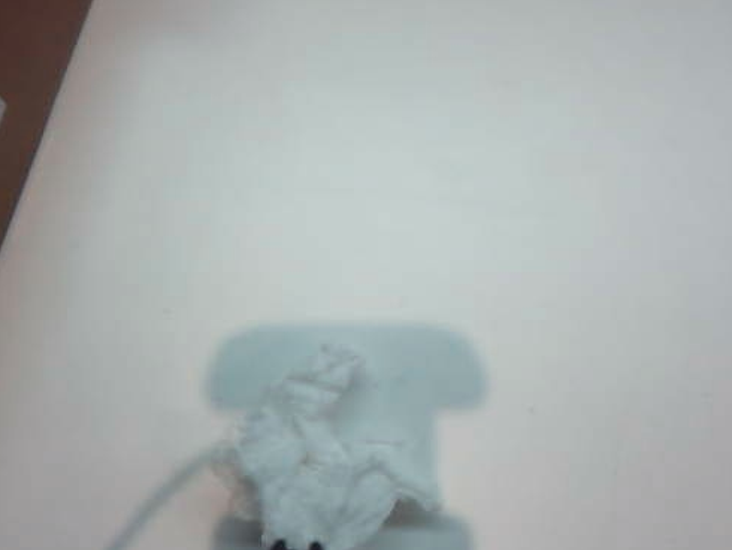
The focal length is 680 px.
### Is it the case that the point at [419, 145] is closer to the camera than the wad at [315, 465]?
no

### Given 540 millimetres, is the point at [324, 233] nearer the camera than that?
yes

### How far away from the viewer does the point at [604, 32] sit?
Roughly 24.7 centimetres from the viewpoint.

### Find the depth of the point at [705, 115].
Maybe 23.7 centimetres.

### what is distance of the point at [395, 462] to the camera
It's 19.3 centimetres away.

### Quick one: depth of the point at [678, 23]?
Approximately 24.8 centimetres.

